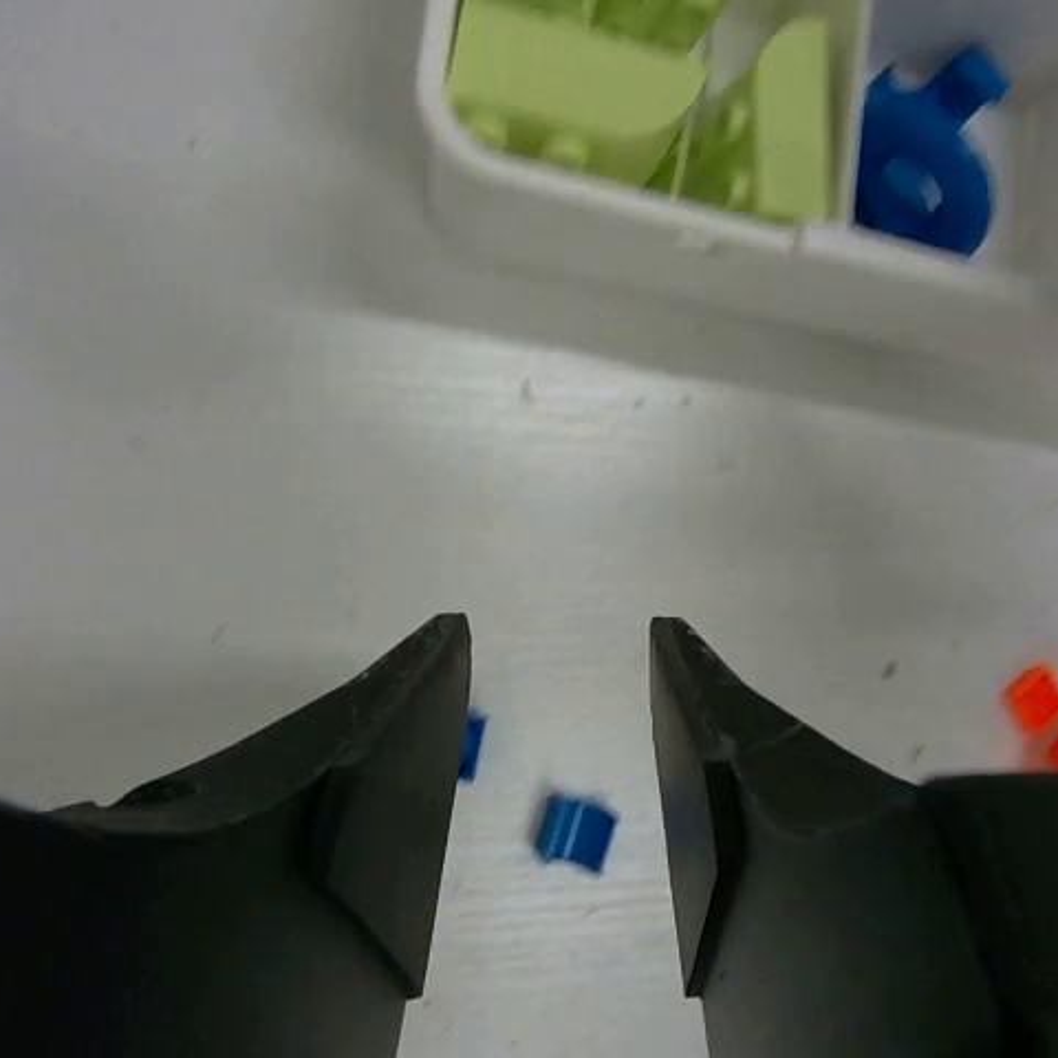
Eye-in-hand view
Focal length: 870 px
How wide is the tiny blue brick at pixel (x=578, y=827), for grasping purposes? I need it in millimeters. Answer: It's about 18 millimeters across.
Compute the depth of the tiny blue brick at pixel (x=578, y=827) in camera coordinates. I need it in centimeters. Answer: I'd say 21.4 centimeters.
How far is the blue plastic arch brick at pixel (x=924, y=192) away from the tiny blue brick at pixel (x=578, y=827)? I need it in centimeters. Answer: roughly 18.5 centimeters
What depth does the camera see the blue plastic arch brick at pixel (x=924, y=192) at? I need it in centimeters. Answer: The camera is 22.3 centimeters from the blue plastic arch brick at pixel (x=924, y=192).
